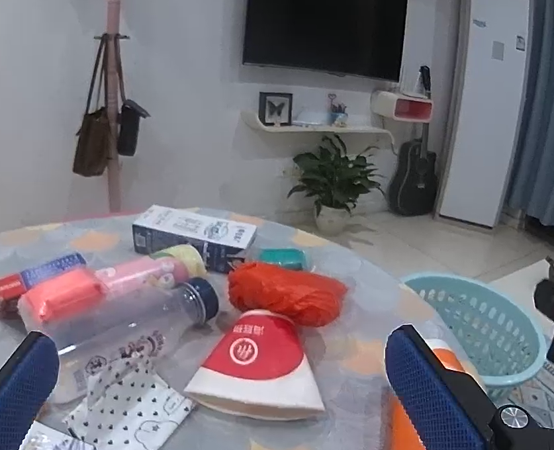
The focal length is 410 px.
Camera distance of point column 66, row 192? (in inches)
roughly 66.3 inches

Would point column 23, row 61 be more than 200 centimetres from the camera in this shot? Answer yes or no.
no

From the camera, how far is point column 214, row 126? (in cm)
roughly 193.2 centimetres

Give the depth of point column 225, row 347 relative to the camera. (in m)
roughly 0.291 metres

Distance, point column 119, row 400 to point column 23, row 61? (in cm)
roughly 167.1 centimetres

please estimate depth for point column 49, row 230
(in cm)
roughly 45.8 centimetres

